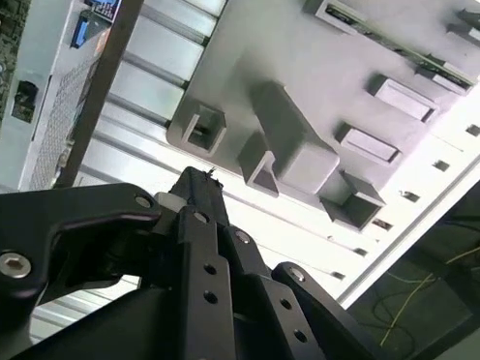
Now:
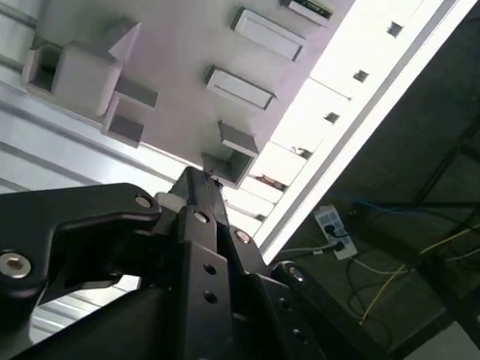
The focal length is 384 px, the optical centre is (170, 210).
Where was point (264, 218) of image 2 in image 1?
[365, 252]
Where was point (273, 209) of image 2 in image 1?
[375, 245]
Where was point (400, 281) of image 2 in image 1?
[425, 289]
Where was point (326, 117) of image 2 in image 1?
[435, 165]
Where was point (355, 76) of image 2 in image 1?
[468, 130]
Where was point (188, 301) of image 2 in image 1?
on the gripper
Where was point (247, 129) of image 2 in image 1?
[365, 177]
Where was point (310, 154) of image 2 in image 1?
[417, 197]
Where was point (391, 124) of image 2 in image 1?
hidden
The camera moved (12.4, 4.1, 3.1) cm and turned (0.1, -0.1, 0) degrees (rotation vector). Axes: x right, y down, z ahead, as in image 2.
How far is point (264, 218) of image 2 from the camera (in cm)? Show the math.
Same point in image 1: (365, 252)
Lens distortion: small
Without the rotation = (365, 252) rotated by (-0.1, 0.1, 0) degrees = (366, 253)
Disparity in x = 366 − 264 = 102 px
Pixels from centre = 366 − 170 = 196 px
Depth = (focal length × move right − pixels from centre × move ahead) / disparity = (384 × 12.4 − 196 × 3.1) / 102 = (4761.6 − 607.6) / 102 = 4154 / 102 = 40.7 cm
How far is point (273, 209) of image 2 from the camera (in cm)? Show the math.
Same point in image 1: (375, 245)
Lens distortion: small
Without the rotation = (375, 245) rotated by (-0.1, 0.1, 0) degrees = (376, 246)
Disparity in x = 376 − 273 = 103 px
Pixels from centre = 376 − 170 = 206 px
Depth = (focal length × move right − pixels from centre × move ahead) / disparity = (384 × 12.4 − 206 × 3.1) / 103 = (4761.6 − 638.6) / 103 = 4123 / 103 = 40.0 cm
